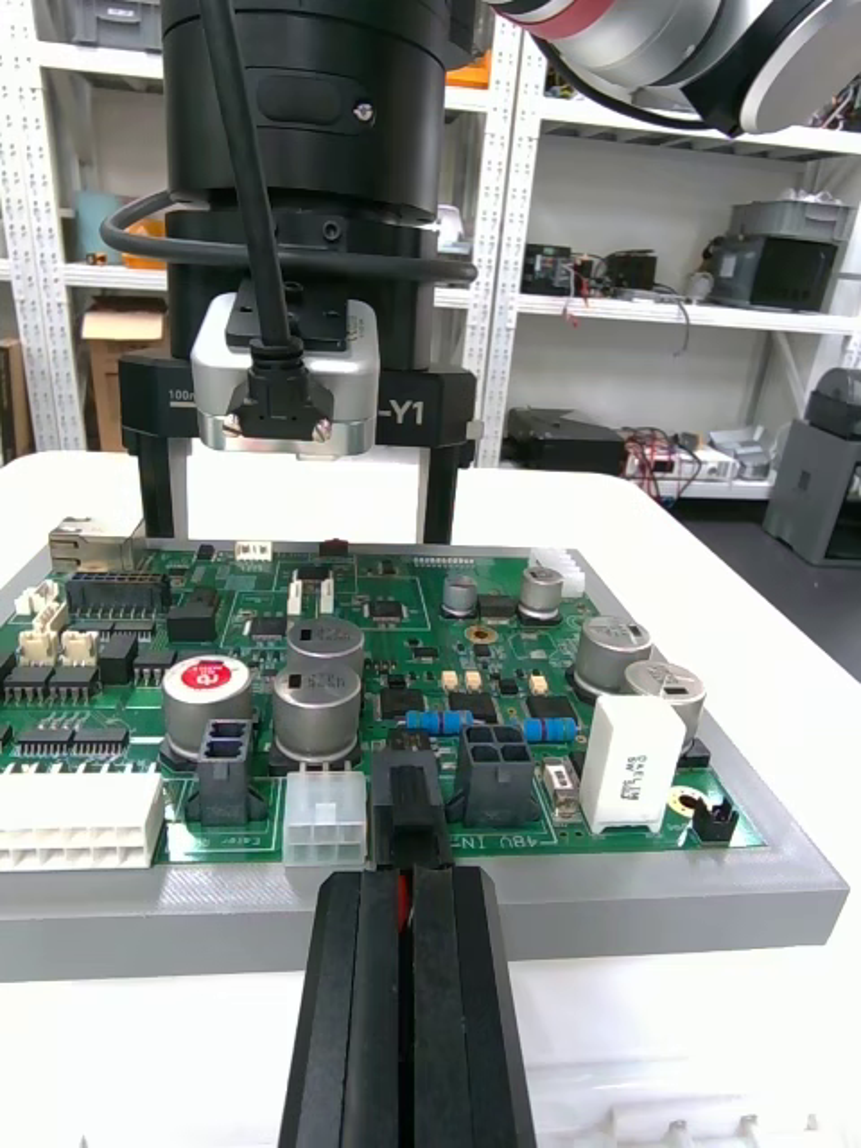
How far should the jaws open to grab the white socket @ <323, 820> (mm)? About 15 millimetres across.
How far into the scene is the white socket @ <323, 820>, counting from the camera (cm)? Close to 13 centimetres.
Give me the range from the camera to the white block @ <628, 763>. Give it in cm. Depth: 13 centimetres.
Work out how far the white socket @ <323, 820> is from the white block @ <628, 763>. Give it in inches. 2 inches or so.
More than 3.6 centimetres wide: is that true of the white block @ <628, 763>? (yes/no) No
